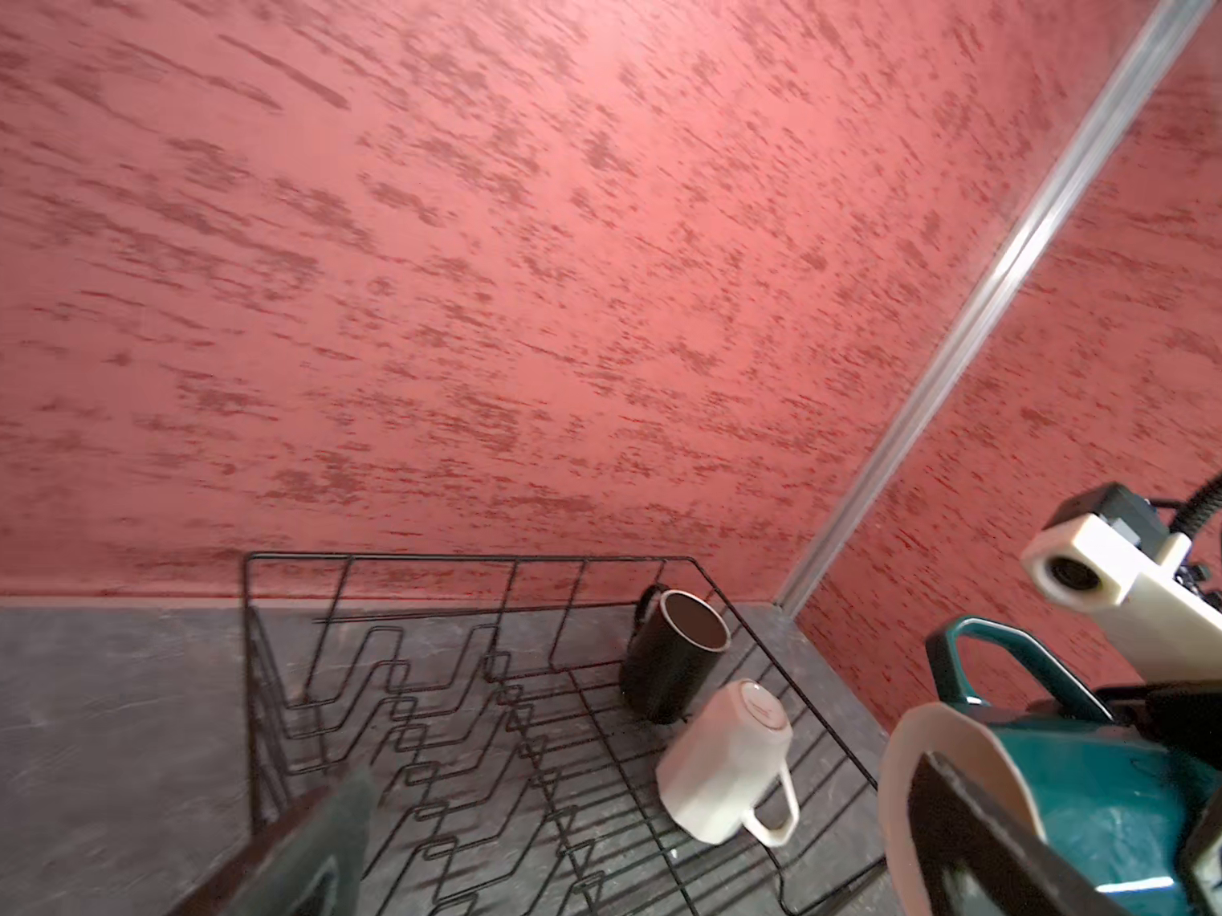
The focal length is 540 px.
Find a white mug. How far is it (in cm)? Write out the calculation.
Pixel: (723, 760)
Endpoints: (718, 690), (731, 836)
Size in pixels = sqrt((731 - 718)^2 + (836 - 690)^2) = 147 px
Real size: about 11.7 cm
Depth = focal length * real size / size in pixels = 540 * 11.7 / 147 = 43.0 cm
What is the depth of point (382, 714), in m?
0.444
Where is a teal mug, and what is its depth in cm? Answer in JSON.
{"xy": [1109, 794], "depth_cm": 16.2}
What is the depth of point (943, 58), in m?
0.539
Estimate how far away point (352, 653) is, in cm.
47.7
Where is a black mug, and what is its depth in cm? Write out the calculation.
Pixel: (681, 637)
Endpoints: (633, 633), (705, 679)
Size in pixels = sqrt((705 - 633)^2 + (679 - 633)^2) = 85 px
Real size: about 8.3 cm
Depth = focal length * real size / size in pixels = 540 * 8.3 / 85 = 52.7 cm
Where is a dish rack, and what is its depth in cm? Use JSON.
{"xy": [434, 670], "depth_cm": 50.1}
